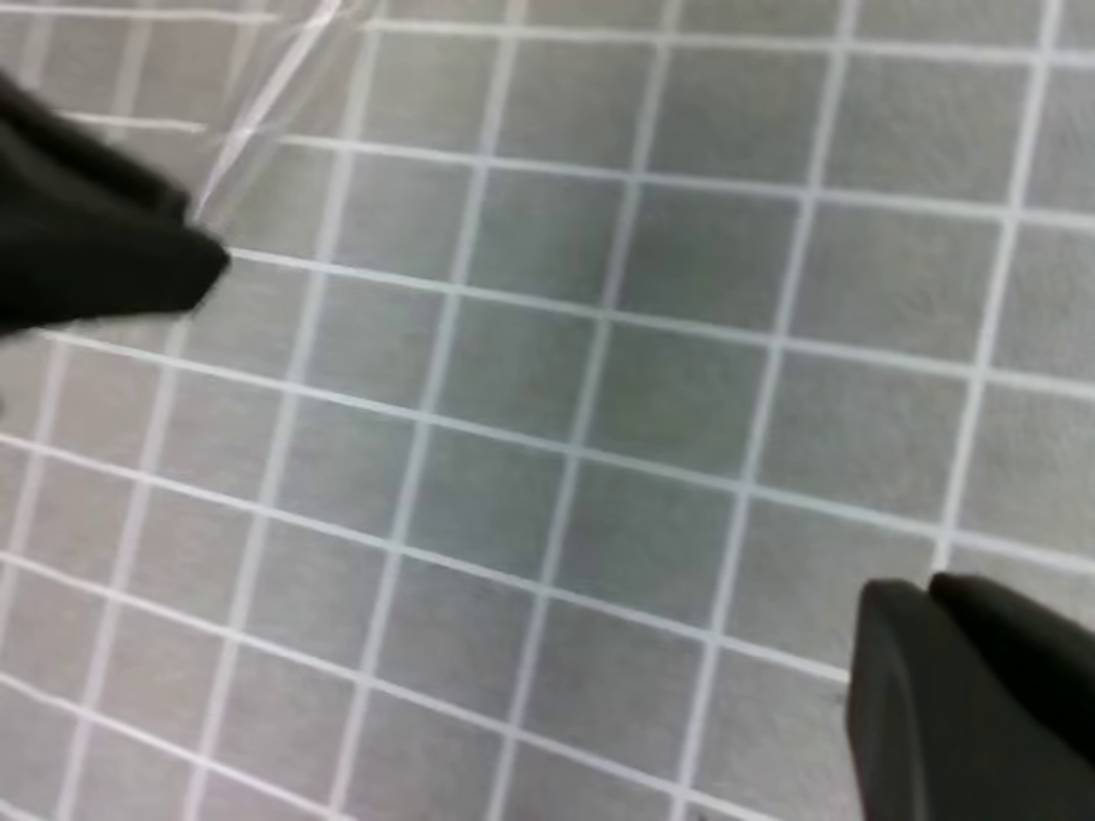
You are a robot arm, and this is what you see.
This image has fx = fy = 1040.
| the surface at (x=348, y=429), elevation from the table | 0 millimetres. |
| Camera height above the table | 267 millimetres. |
